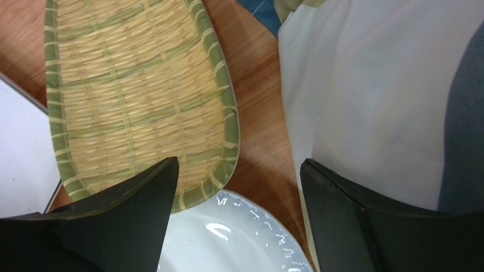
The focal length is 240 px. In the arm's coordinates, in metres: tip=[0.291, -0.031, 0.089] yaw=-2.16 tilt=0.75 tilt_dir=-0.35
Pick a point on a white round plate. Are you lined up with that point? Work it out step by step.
White round plate: at (227, 238)
Where the gripper would land if it went straight down: (257, 141)
Offset right in the image: about -0.030 m
Offset up in the image: about -0.099 m
Image right, in the arm's axes = (cos(yaw), sin(yaw)) = (cos(-2.16), sin(-2.16)) = (-0.556, -0.831)
Image up, in the arm's axes = (-sin(yaw), cos(yaw)) = (0.831, -0.556)
Move = offset right * image right + offset up * image up = -0.030 * (-0.556, -0.831) + (-0.099) * (0.831, -0.556) = (-0.066, 0.080) m
Target = tip + move = (0.291, -0.031) + (-0.066, 0.080) = (0.225, 0.049) m
Distance to move = sqrt((-0.066)^2 + 0.080^2) = 0.104 m
Lined up (within 0.02 m)? 0.104 >= 0.02, so no
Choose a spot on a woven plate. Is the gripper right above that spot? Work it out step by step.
Woven plate: at (131, 96)
Where the gripper would land if it went straight down: (257, 141)
Offset right in the image: about -0.113 m
Offset up in the image: about 0.041 m
Image right, in the arm's axes = (cos(yaw), sin(yaw)) = (cos(-2.16), sin(-2.16)) = (-0.556, -0.831)
Image up, in the arm's axes = (-sin(yaw), cos(yaw)) = (0.831, -0.556)
Move = offset right * image right + offset up * image up = -0.113 * (-0.556, -0.831) + 0.041 * (0.831, -0.556) = (0.097, 0.071) m
Target = tip + move = (0.291, -0.031) + (0.097, 0.071) = (0.388, 0.040) m
Distance to move = sqrt(0.097^2 + 0.071^2) = 0.120 m
Lined up (within 0.02 m)? 0.120 >= 0.02, so no
